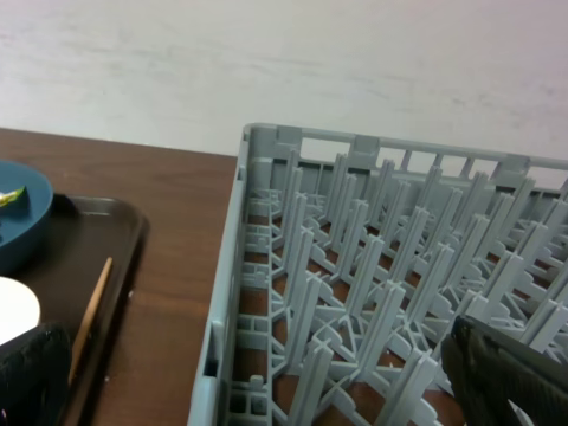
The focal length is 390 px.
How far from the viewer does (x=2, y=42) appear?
20.37 inches

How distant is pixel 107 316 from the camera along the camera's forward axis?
300mm

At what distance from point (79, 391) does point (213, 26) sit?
0.468m

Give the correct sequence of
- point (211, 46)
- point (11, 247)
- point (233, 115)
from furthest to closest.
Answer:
point (233, 115), point (211, 46), point (11, 247)

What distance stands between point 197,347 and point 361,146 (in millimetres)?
304

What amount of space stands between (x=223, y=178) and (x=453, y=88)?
36.0cm

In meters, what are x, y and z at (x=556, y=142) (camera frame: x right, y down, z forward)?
(0.417, -0.108, 0.622)

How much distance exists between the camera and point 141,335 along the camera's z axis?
0.297m

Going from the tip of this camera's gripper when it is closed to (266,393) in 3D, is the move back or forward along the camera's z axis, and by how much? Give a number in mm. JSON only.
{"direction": "forward", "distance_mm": 156}

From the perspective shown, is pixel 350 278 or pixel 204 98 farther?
pixel 204 98

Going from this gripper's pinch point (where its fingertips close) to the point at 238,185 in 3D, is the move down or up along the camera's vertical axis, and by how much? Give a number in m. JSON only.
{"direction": "up", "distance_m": 0.058}

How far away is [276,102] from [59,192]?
0.324 meters

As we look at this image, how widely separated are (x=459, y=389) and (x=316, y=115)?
530 mm

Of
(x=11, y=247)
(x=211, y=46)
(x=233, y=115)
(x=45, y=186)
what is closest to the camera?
(x=11, y=247)

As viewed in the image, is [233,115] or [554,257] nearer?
[554,257]

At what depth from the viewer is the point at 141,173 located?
0.527 meters

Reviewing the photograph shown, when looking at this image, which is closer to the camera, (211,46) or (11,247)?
(11,247)

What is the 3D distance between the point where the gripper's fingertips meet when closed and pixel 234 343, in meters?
0.201

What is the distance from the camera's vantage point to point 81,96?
559 mm

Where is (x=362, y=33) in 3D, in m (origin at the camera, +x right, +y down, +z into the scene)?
(0.107, -0.247, 0.537)

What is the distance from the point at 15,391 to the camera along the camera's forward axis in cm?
7.1

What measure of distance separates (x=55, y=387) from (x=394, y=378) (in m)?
0.248

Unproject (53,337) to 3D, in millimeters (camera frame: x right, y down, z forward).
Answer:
(-53, 29, 85)

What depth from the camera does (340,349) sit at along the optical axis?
295 millimetres

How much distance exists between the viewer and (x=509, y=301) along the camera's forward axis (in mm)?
377

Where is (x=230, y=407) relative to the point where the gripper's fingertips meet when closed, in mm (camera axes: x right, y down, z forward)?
(-25, 87, 142)

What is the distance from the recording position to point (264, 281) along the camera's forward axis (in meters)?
0.345
